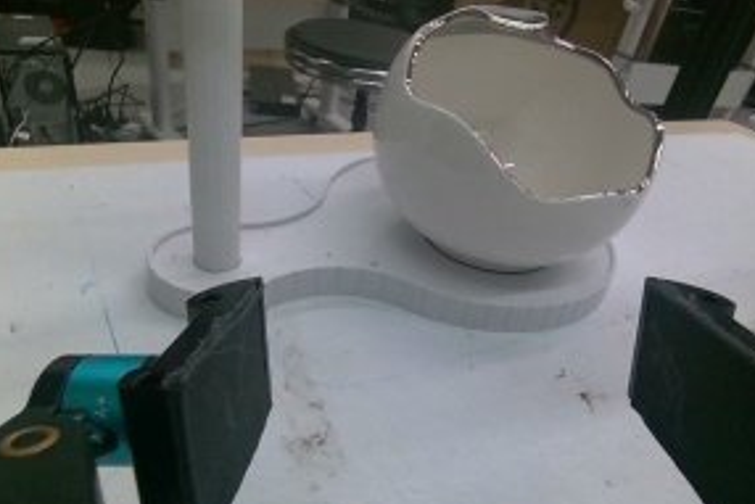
Question: need width of the white bowl
In mm, please. Digits only.
Answer: 122

Question: Compute the depth of the white bowl in camera coordinates. In mm, please. Digits only.
Answer: 331

Question: If you stretched a string from the white post @ [212, 249] straight to the white bowl @ [518, 143], how long would it be in mm? Digits only.
Answer: 186

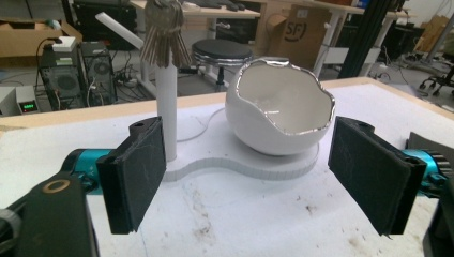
Question: Compute the depth of the white bowl in camera coordinates. In mm, please. Digits only.
Answer: 351

